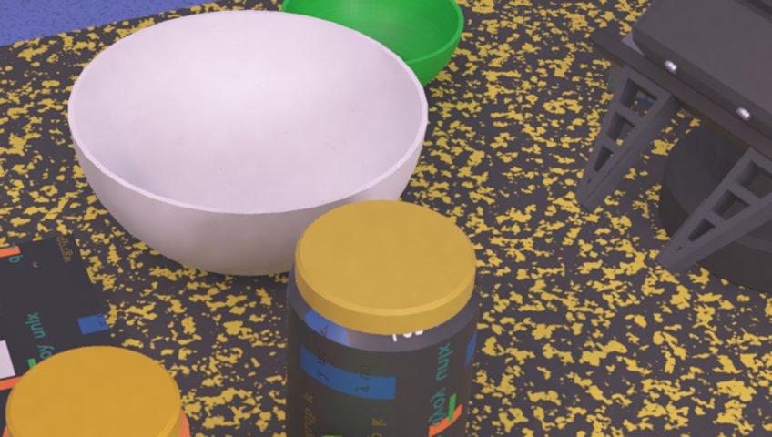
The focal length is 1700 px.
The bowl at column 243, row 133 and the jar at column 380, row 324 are 12 in apart.
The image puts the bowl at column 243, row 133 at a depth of 40 in.
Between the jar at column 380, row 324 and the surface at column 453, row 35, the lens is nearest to the jar at column 380, row 324.
